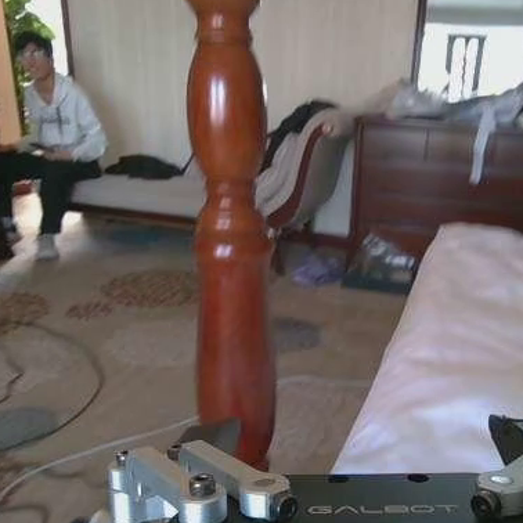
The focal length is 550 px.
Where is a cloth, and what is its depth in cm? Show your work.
Position in the image: (65, 122)
Edges: (28, 113), (98, 120)
Size in the image = √((98 - 28)² + (120 - 113)²) = 70 px
Physical size ≈ 40.2 cm
Distance from the camera = focal length × physical size / size in the image = 550 × 40.2 / 70 = 315.9 cm
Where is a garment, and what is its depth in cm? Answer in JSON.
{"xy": [13, 166], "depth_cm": 332.1}
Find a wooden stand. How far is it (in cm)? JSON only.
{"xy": [226, 97], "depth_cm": 52.9}
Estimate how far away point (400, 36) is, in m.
3.273
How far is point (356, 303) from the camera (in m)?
2.782
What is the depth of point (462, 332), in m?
0.910
